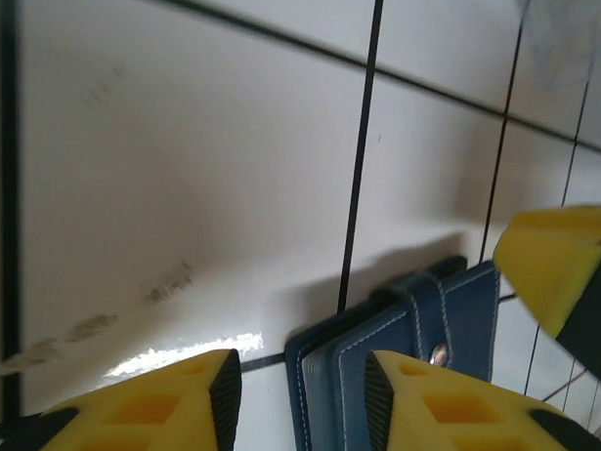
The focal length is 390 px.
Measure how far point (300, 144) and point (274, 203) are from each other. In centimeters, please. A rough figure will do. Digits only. 2
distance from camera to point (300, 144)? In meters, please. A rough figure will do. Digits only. 0.12
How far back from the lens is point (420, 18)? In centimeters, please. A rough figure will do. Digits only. 14
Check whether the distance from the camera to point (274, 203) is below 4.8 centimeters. No
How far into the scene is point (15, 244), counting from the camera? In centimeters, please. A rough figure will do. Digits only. 8
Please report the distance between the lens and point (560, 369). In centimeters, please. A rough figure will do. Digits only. 32
